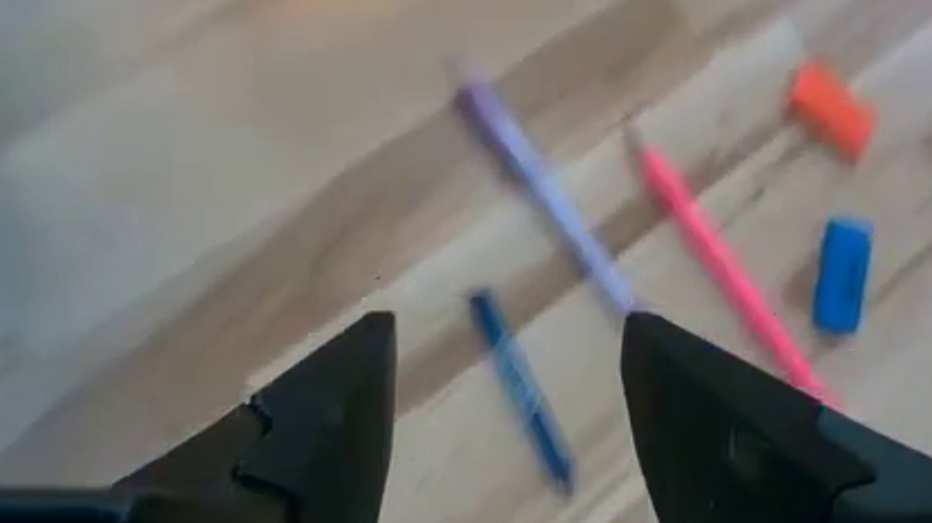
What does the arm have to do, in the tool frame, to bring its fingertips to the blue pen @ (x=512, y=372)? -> Right: 1.1 centimeters, down: 9.5 centimeters and forward: 14.9 centimeters.
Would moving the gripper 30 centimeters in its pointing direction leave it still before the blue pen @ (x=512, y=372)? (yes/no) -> No.
